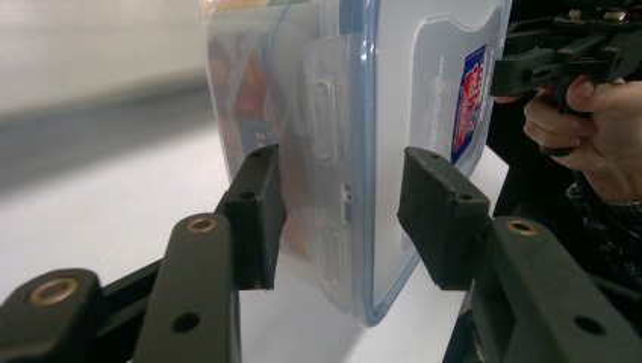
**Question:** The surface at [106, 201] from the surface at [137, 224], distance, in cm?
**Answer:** 2.3 centimeters

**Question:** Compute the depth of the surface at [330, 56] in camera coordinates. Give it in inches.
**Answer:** 3.8 inches

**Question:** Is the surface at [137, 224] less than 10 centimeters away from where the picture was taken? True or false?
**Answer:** false

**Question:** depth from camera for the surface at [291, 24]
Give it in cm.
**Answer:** 10.1 centimeters

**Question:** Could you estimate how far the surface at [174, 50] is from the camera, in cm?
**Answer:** 28.6 centimeters

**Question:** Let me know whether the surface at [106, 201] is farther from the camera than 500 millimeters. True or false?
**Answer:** false

